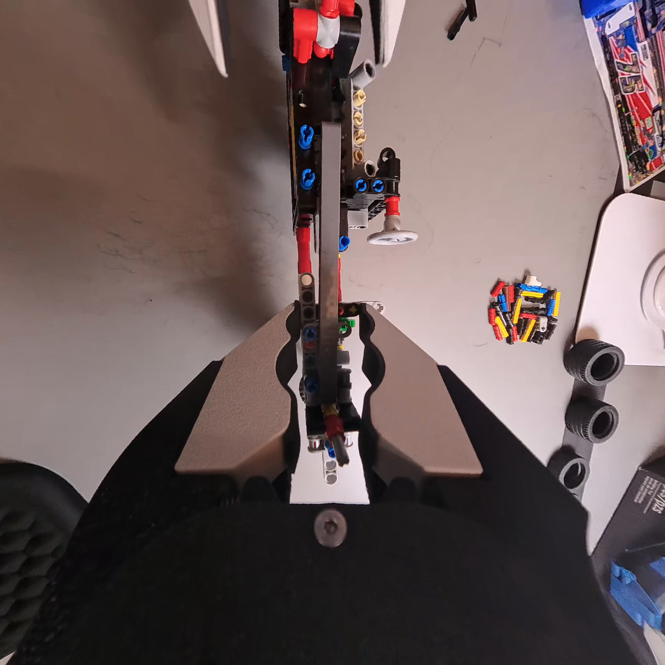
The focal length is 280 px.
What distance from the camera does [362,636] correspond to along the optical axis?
0.127 ft

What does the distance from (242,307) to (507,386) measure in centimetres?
26.2

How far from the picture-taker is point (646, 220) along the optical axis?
0.28 meters

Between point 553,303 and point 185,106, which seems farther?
point 553,303

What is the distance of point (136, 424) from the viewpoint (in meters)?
0.21

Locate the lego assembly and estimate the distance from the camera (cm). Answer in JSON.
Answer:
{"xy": [329, 215], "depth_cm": 11.8}

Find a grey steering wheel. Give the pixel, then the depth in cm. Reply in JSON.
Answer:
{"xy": [392, 237], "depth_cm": 13.4}

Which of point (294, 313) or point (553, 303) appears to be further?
point (553, 303)

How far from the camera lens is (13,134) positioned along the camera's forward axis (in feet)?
0.54

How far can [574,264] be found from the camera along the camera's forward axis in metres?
0.27

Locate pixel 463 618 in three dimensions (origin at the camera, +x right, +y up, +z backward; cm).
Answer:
(1.9, -4.1, -4.0)

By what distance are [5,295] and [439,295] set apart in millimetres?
308

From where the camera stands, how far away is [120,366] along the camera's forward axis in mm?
198

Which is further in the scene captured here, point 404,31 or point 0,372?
point 404,31

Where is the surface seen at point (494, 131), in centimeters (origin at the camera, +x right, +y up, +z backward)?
(13.5, 16.8, -23.3)

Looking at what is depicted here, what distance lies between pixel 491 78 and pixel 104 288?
33.4cm

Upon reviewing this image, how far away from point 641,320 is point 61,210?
0.52 m

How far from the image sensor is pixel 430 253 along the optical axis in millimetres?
238

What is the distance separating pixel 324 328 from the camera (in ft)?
0.41
